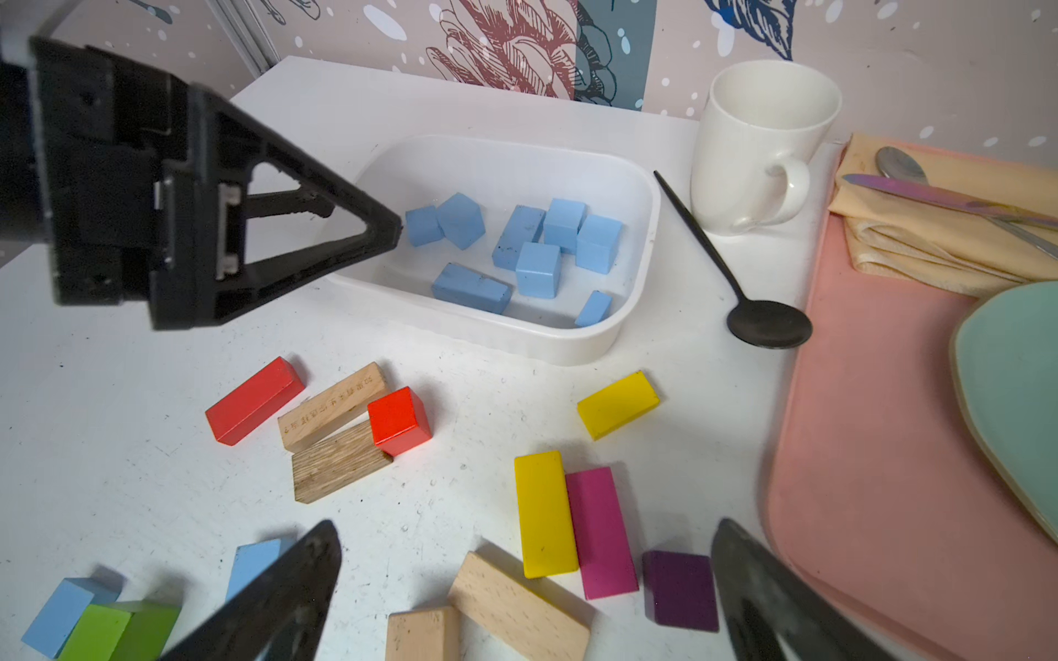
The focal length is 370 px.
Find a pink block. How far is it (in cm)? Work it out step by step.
Pixel: (608, 570)
Edges: (574, 537), (625, 528)
Size in the image = √((625 − 574)² + (537 − 528)²) = 52 px
Real size ≈ 2.9 cm
Depth = focal length × real size / size in the image = 370 × 2.9 / 52 = 20.6 cm
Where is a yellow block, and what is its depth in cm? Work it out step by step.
Pixel: (549, 547)
Edges: (519, 518), (569, 510)
Size in the image = √((569 − 519)² + (518 − 510)²) = 51 px
Real size ≈ 2.8 cm
Depth = focal length × real size / size in the image = 370 × 2.8 / 51 = 20.3 cm
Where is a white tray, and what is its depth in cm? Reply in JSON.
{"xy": [427, 168], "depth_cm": 35.5}
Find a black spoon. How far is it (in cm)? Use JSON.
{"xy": [769, 324], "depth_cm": 25.7}
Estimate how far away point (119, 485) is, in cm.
26.4
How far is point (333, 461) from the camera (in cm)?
24.4
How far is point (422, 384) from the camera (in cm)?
28.4
